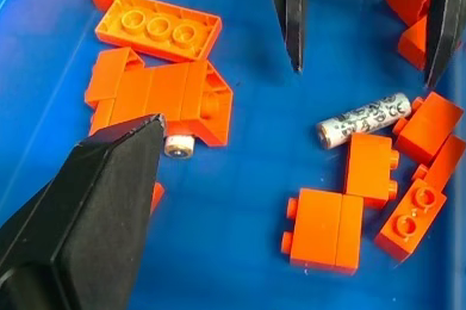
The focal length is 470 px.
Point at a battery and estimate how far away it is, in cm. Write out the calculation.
Position in the image: (383, 112)
Edge pixels: (318, 138), (409, 102)
Size in the image = sqrt((409 - 318)**2 + (138 - 102)**2) = 98 px
Physical size ~ 4.6 cm
Distance = focal length * physical size / size in the image = 470 * 4.6 / 98 = 22.1 cm
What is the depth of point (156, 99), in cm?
20.4
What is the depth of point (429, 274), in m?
0.191
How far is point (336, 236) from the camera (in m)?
0.187
